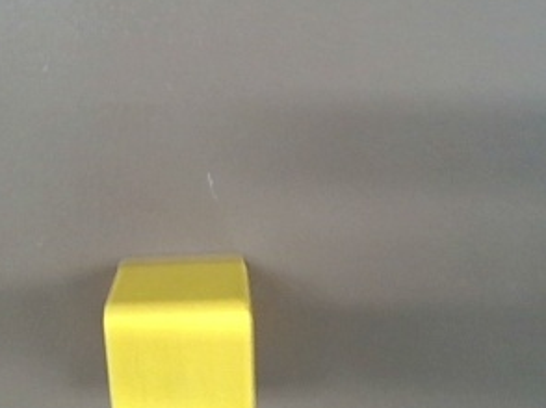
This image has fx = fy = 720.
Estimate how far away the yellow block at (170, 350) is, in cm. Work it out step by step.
True size ≈ 5.0 cm
Edges: (107, 353), (253, 348)
Size in the image = √((253 - 107)² + (353 - 348)²) = 146 px
Distance from the camera = focal length · true size / size in the image = 720 · 5.0 / 146 = 24.7 cm
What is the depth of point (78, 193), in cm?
27.9
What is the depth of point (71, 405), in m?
0.304
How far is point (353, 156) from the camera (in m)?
0.276
